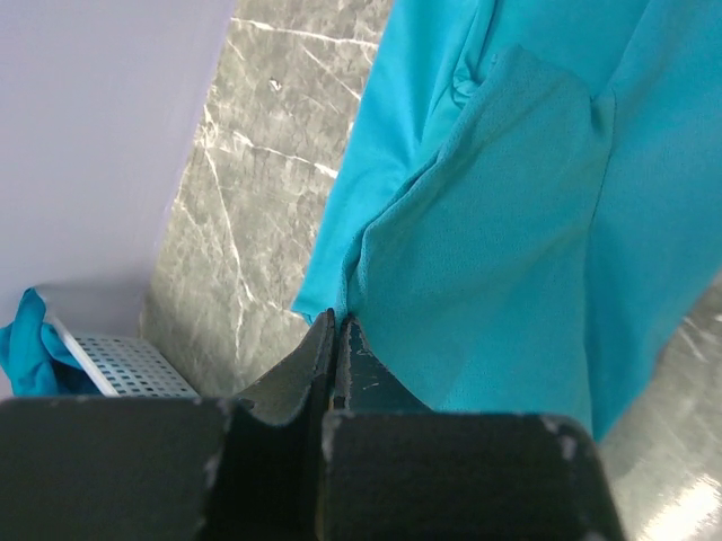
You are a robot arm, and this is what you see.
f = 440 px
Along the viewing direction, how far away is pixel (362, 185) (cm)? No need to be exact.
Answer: 33 centimetres
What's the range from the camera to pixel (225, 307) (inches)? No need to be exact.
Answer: 17 inches
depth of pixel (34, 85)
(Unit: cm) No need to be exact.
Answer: 34 centimetres
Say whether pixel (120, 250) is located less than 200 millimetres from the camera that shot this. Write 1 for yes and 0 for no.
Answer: 0
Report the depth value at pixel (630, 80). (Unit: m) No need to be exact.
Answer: 0.22 metres
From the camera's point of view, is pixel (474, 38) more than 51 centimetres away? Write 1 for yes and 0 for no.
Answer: 0
